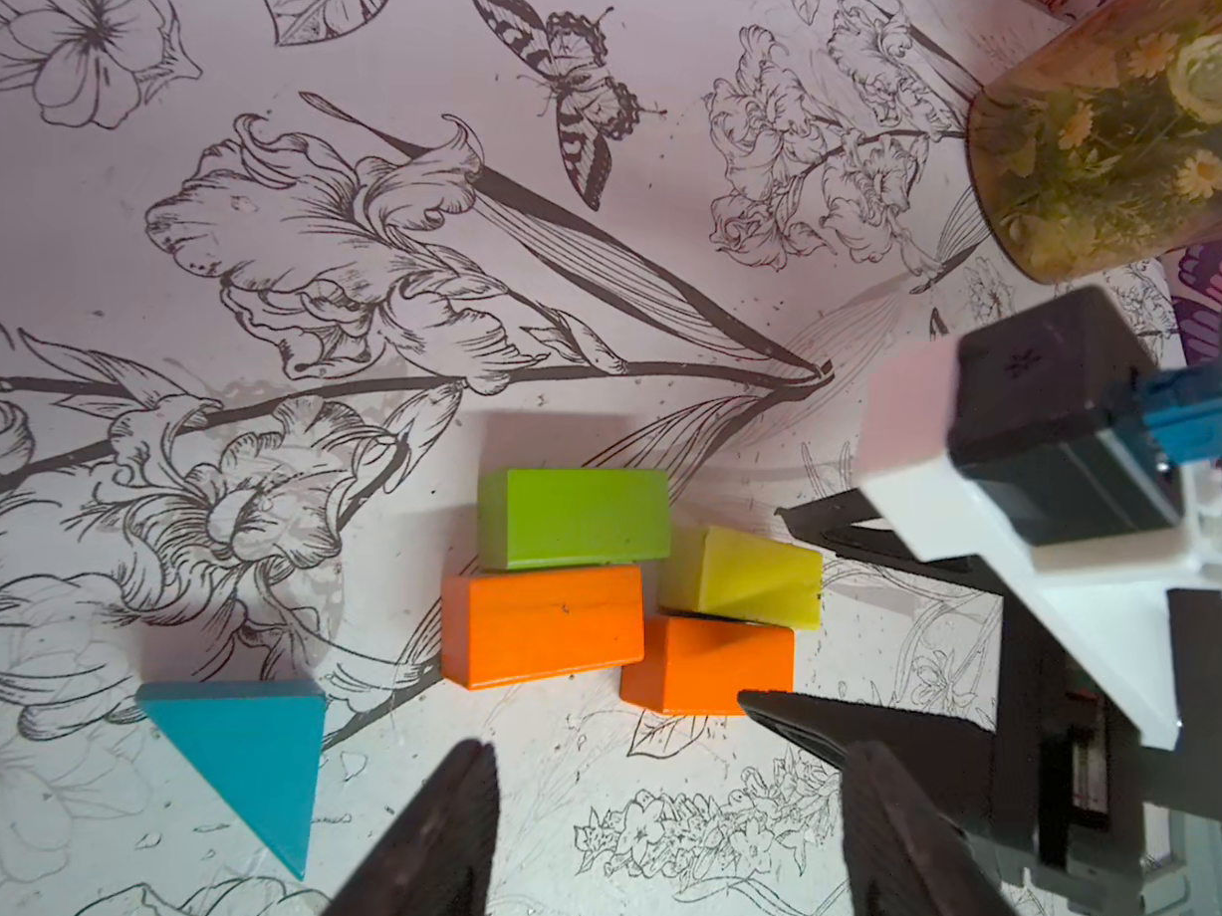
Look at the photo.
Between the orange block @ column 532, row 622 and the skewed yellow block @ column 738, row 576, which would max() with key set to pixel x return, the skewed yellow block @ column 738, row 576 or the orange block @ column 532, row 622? the skewed yellow block
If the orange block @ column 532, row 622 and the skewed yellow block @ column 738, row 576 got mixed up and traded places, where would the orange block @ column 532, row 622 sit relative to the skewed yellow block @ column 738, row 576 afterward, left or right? right
